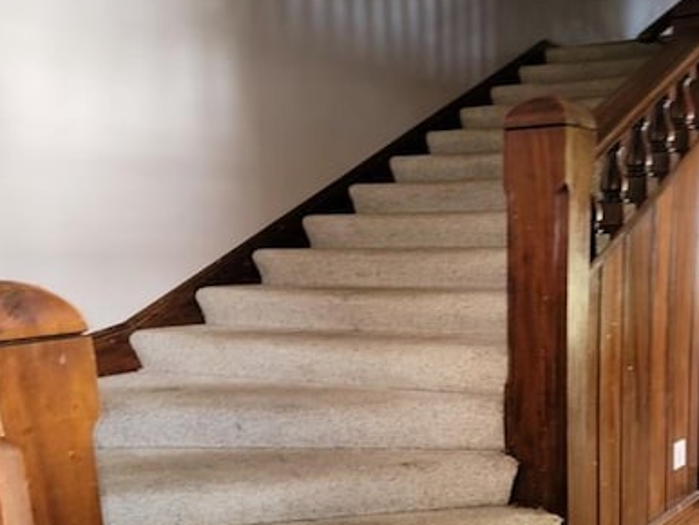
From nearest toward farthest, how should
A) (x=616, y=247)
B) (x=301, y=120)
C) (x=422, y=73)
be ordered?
(x=616, y=247), (x=301, y=120), (x=422, y=73)

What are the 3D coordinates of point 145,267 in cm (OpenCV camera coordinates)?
(-68, 2, 268)

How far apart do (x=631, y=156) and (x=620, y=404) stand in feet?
2.62

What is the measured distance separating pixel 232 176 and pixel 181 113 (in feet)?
1.01

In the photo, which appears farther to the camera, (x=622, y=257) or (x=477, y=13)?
(x=477, y=13)

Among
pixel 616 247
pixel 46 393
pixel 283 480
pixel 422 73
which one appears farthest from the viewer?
pixel 422 73

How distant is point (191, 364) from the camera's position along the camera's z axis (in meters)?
2.57

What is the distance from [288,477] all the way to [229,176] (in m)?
1.36

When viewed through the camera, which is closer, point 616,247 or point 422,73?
point 616,247

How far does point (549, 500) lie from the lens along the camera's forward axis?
6.33ft

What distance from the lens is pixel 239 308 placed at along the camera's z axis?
2.77m

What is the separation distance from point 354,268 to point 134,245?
0.76 metres

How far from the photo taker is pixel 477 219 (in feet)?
9.28

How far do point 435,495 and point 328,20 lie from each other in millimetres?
2092

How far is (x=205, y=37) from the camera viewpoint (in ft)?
9.31

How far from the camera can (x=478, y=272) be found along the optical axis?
8.49 ft

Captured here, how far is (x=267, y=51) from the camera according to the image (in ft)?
10.00

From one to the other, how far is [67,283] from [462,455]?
51.6 inches

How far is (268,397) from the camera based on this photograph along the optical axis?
2.21 meters

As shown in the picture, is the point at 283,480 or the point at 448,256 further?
the point at 448,256

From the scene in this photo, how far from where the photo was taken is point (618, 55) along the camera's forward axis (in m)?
4.01

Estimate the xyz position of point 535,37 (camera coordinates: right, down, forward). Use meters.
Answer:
(1.10, -1.33, 4.59)

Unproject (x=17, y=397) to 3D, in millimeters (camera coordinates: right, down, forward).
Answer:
(-401, 165, 967)
